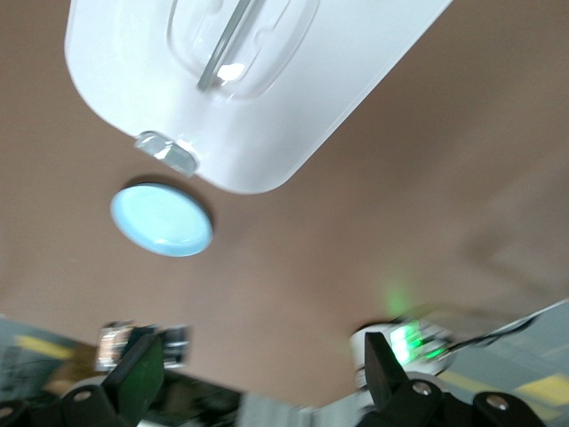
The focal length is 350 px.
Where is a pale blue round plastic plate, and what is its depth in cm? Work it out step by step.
Pixel: (156, 215)
Opposite edges: (114, 195), (209, 243)
Span in the image = sqrt((209 - 114)**2 + (243 - 195)**2) = 106 px
Physical span ~ 19.8 cm
Depth = focal length * physical span / span in the image = 350 * 19.8 / 106 = 65.4 cm
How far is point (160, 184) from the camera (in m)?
0.613
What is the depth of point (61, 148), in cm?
58.6
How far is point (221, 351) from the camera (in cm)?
107.0
